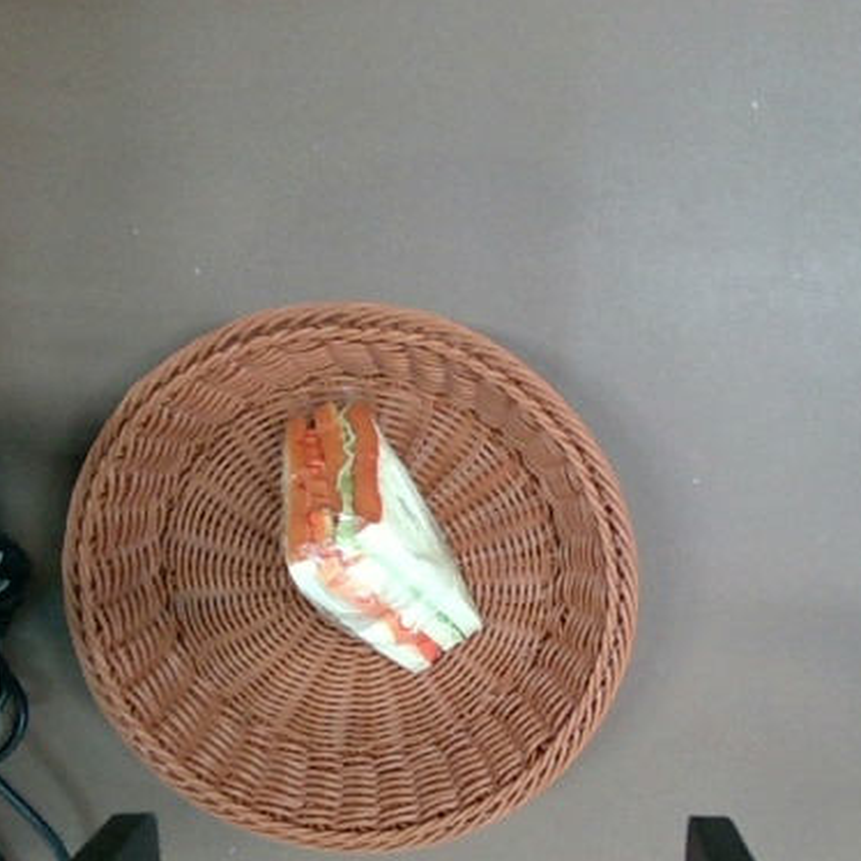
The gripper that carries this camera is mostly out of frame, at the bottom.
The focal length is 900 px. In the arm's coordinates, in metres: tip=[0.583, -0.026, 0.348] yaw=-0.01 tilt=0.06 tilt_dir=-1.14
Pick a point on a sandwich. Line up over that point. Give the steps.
Sandwich: pixel (369, 542)
Spot straight below the gripper: (454, 504)
Offset right in the image ~ -0.033 m
Offset up in the image ~ 0.006 m, after correcting for the viewing angle (in raw pixels, the point is below the landing spot)
Image right, in the arm's axes = (cos(yaw), sin(yaw)) = (cos(-0.01), sin(-0.01)) = (1.000, -0.010)
Image up, in the arm's axes = (-sin(yaw), cos(yaw)) = (0.010, 1.000)
Move = offset right * image right + offset up * image up = -0.033 * (1.000, -0.010) + 0.006 * (0.010, 1.000) = (-0.033, 0.006) m
Target = tip + move = (0.583, -0.026) + (-0.033, 0.006) = (0.550, -0.020) m
Length of the move = sqrt((-0.033)**2 + 0.006**2) = 0.034 m
Lined up before the move (within 0.02 m)? 0.034 >= 0.02, so no
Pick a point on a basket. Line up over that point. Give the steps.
Basket: pixel (348, 758)
Spot straight below the gripper: (454, 504)
Offset right in the image ~ -0.065 m
Offset up in the image ~ -0.151 m
Image right, in the arm's axes = (cos(yaw), sin(yaw)) = (cos(-0.01), sin(-0.01)) = (1.000, -0.010)
Image up, in the arm's axes = (-sin(yaw), cos(yaw)) = (0.010, 1.000)
Move = offset right * image right + offset up * image up = -0.065 * (1.000, -0.010) + (-0.151) * (0.010, 1.000) = (-0.067, -0.150) m
Target = tip + move = (0.583, -0.026) + (-0.067, -0.150) = (0.516, -0.176) m
Length of the move = sqrt((-0.067)**2 + (-0.150)**2) = 0.164 m
Lined up before the move (within 0.02 m)? 0.164 >= 0.02, so no
